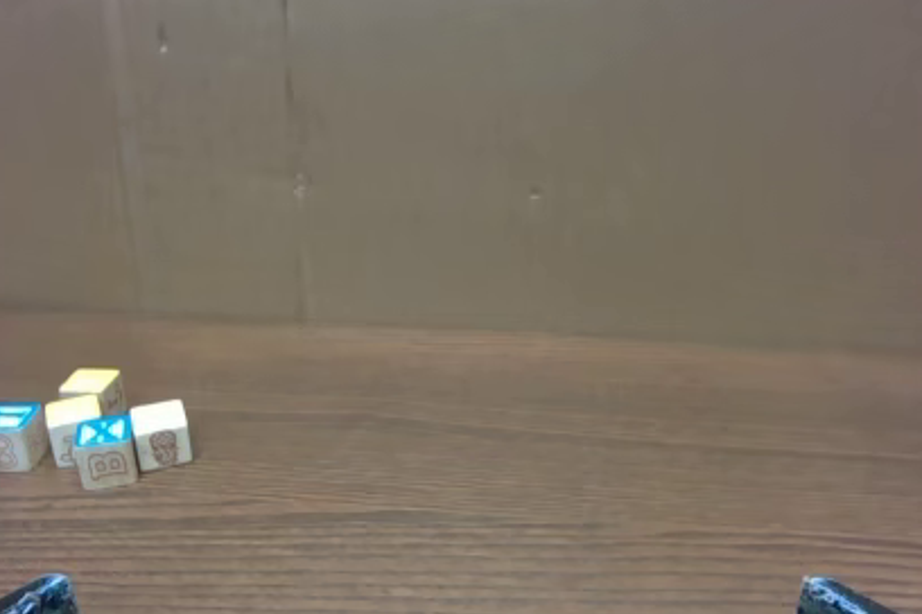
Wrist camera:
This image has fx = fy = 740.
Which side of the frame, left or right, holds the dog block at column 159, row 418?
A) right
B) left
B)
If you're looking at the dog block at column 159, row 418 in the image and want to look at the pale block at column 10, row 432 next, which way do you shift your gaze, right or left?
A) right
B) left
B)
